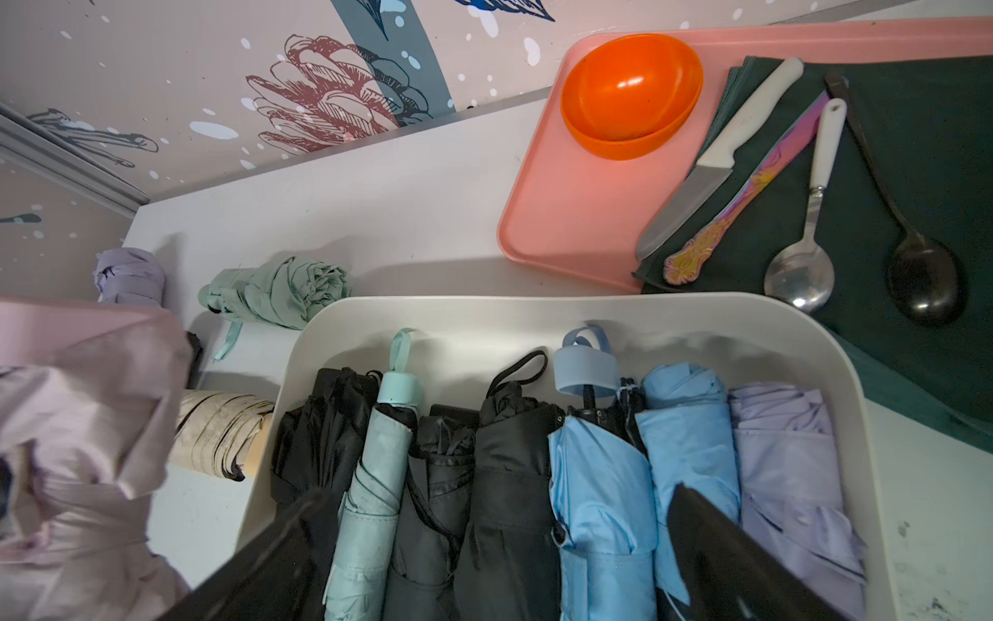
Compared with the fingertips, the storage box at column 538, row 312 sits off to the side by 0.027 m to the right.
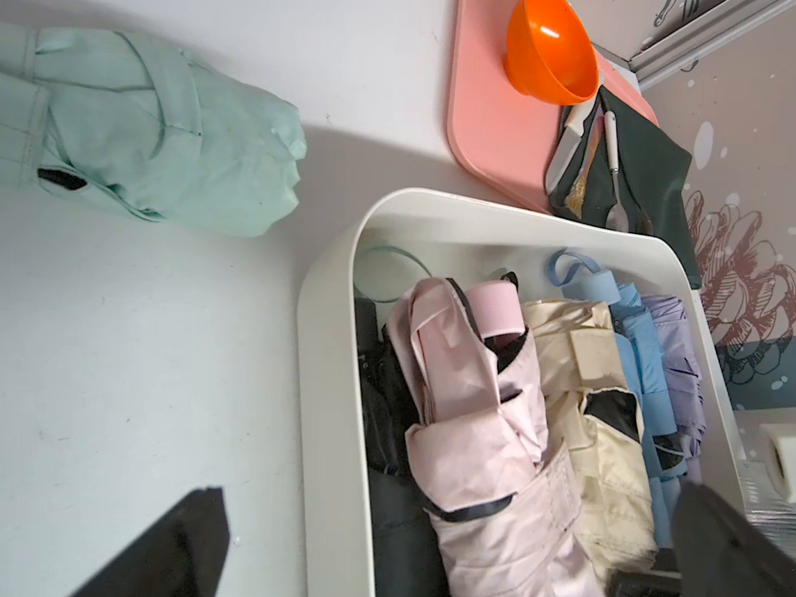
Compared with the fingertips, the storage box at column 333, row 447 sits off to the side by 0.051 m to the left.
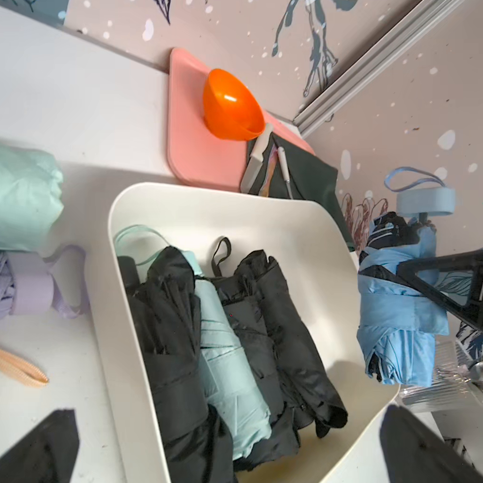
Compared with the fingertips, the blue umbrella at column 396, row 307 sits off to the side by 0.162 m to the right.
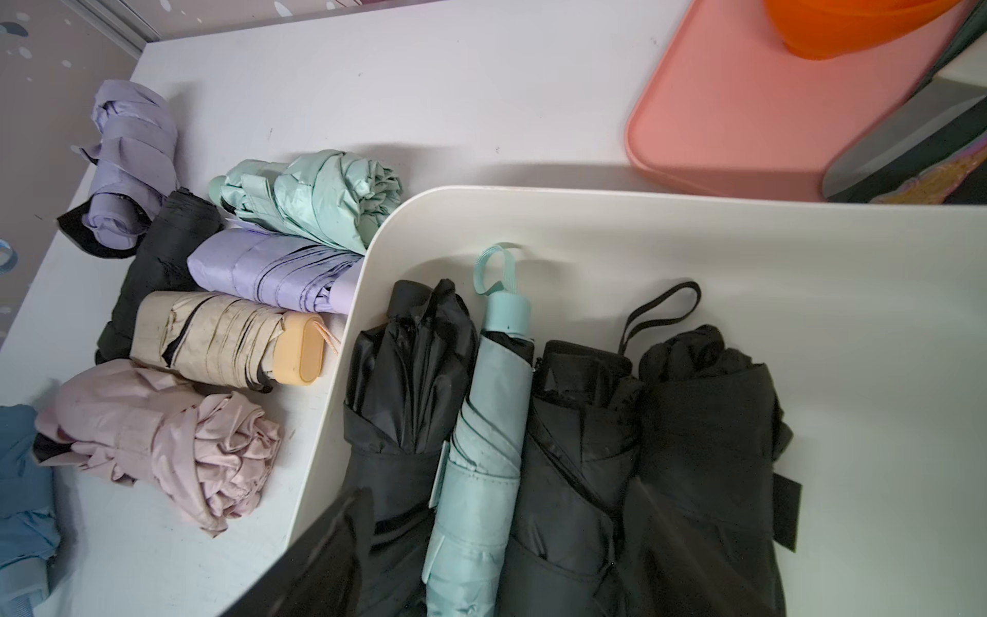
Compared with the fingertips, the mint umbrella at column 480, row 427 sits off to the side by 0.008 m to the left.
